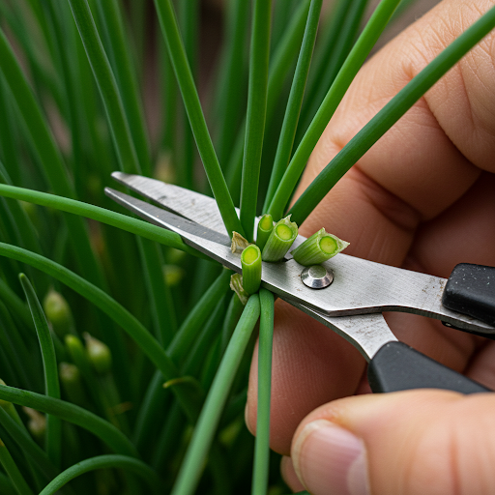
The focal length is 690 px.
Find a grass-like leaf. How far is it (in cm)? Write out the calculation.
Position in the image: (46, 368)
Edges: (23, 274), (58, 465)
Size in pixels = sqrt((58 - 23)^2 + (465 - 274)^2) = 194 px
Physical size ≈ 3.6 cm
Depth = focal length * physical size / size in pixels = 690 * 3.6 / 194 = 12.8 cm
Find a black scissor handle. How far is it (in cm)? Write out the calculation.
Position in the image: (414, 372)
Edges: (369, 363), (491, 391)
Size in pixels = sqrt((491 - 369)^2 + (391 - 363)^2) = 125 px
Physical size ≈ 2.2 cm
Depth = focal length * physical size / size in pixels = 690 * 2.2 / 125 = 12.1 cm
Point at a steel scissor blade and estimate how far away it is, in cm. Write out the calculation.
Position in the image: (176, 200)
Edges: (113, 172), (226, 230)
Size in pixels = sqrt((226 - 113)^2 + (230 - 172)^2) = 127 px
Physical size ≈ 2.8 cm
Depth = focal length * physical size / size in pixels = 690 * 2.8 / 127 = 15.2 cm
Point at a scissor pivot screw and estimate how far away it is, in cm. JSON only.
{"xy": [316, 276], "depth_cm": 13.9}
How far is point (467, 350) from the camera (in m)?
0.196
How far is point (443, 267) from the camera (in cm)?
18.9
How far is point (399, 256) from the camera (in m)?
0.192
